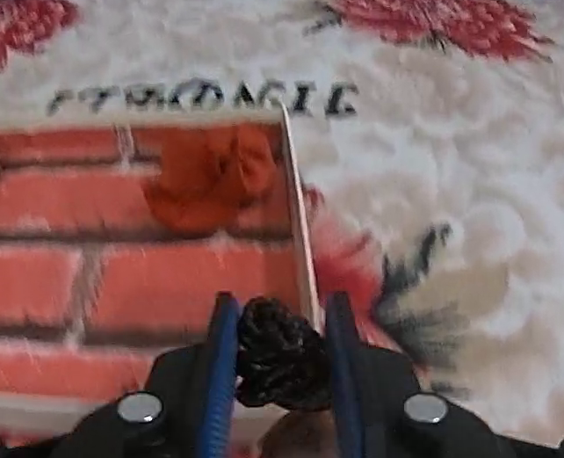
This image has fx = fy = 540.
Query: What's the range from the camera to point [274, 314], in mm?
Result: It's roughly 130 mm from the lens.
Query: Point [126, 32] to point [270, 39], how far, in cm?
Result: It comes to 17.1 cm.
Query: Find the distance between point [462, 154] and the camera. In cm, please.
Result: Maybe 38.2 cm.
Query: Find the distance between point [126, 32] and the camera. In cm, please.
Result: Depth: 57.1 cm.
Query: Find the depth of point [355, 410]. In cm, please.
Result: 8.1 cm from the camera.
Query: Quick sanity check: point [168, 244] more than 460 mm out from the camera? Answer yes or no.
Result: no
